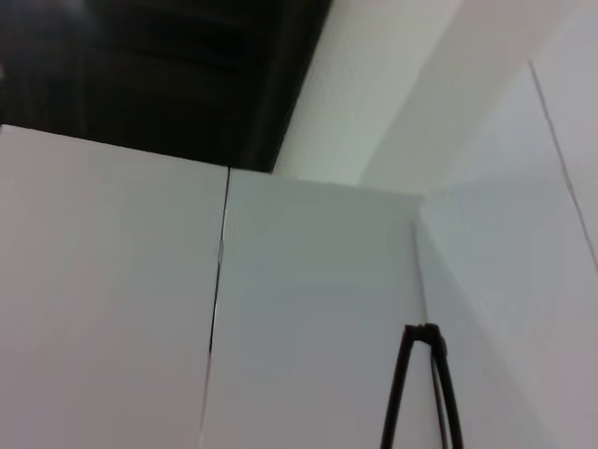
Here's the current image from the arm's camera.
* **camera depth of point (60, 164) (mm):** 923
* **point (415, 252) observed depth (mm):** 992
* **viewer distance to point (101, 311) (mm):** 804
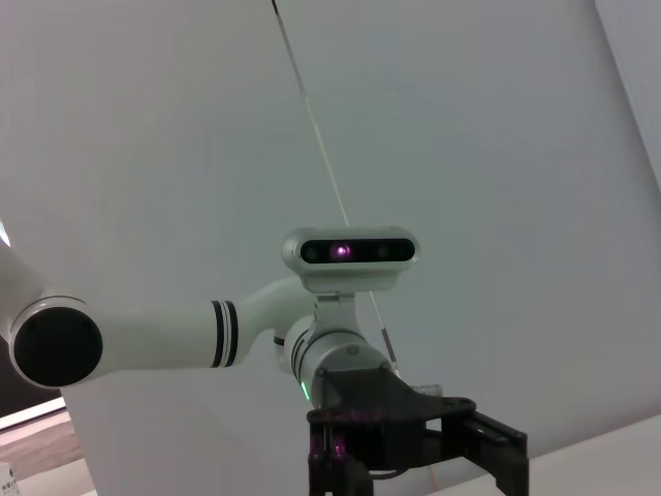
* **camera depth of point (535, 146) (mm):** 769
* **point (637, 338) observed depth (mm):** 782
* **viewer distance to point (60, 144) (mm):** 760
